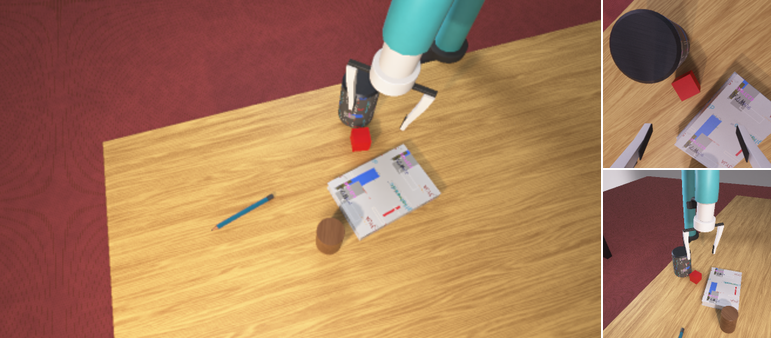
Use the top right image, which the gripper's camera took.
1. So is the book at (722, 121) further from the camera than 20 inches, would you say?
No.
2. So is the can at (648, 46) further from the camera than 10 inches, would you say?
No.
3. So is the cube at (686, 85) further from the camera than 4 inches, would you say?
Yes.
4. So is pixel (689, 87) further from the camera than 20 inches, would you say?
No.
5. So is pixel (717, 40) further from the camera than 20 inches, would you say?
No.
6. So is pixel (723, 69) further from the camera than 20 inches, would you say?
No.
